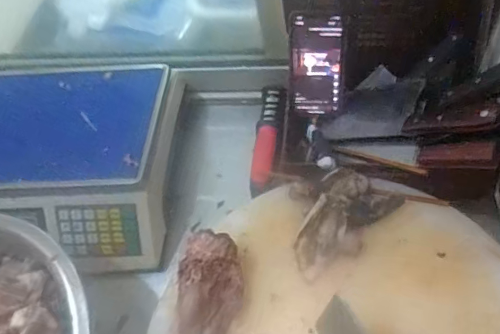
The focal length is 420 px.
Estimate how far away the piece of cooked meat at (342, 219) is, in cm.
54.0
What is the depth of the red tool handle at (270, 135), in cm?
66.6
